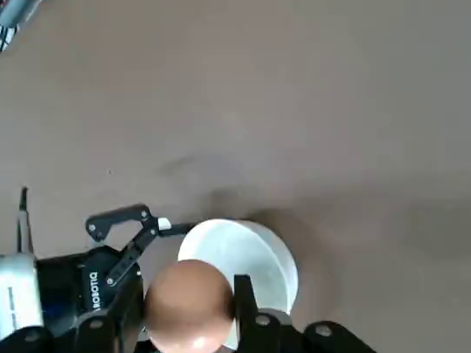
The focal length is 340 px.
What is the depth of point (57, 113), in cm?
52.7
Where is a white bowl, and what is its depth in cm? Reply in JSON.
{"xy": [239, 247], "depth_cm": 29.1}
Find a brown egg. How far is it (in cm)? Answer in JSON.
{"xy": [189, 297], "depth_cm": 14.7}
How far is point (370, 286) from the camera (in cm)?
26.2
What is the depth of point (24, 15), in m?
0.552
